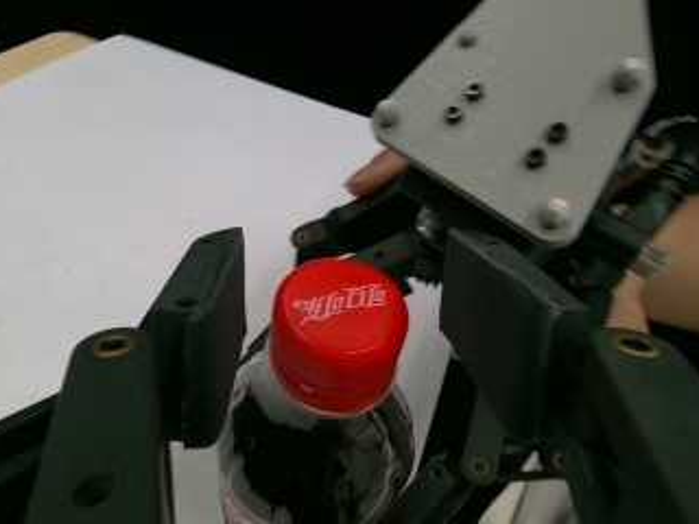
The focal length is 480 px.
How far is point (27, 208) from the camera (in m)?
0.373
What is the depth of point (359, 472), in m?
0.127
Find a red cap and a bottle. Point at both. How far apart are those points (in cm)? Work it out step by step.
Red cap: at (339, 322), depth ~ 10.2 cm
Bottle: at (317, 442), depth ~ 12.1 cm
Offset in the image plane ~ 3.3 cm
Depth offset = 12.1 - 10.2 = 1.9 cm
Total distance = sqrt(offset in the image plane**2 + depth offset**2) = sqrt(3.3**2 + 1.9**2) = 3.8 cm
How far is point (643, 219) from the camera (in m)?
0.104
